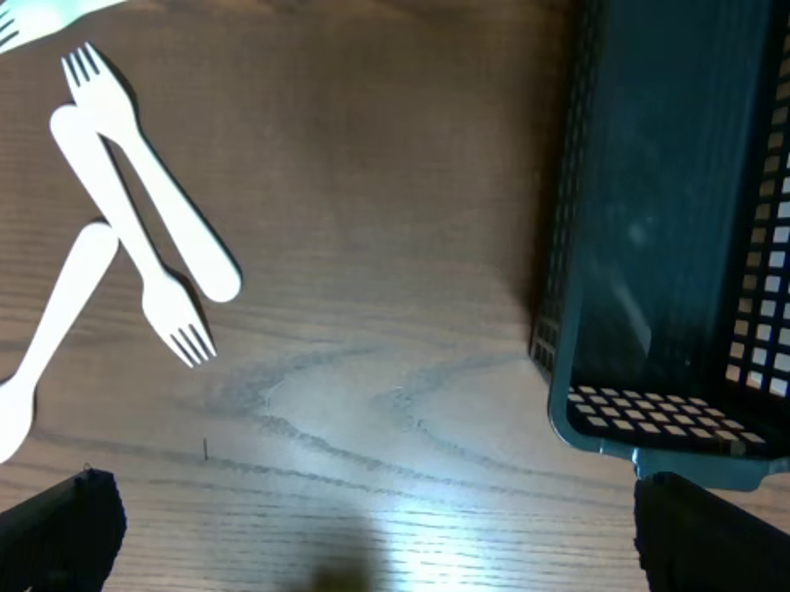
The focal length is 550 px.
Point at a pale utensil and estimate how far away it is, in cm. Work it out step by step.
Pixel: (100, 95)
Edges: (72, 54), (233, 295)
Span in pixels = √((233 − 72)² + (295 − 54)²) = 290 px
Real span ≈ 15.9 cm
Depth = focal length × real span / span in pixels = 550 × 15.9 / 290 = 30.2 cm
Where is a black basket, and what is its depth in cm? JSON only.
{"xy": [736, 145], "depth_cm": 30.1}
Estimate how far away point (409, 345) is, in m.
0.316
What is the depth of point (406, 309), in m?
0.314
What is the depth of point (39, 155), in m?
0.307
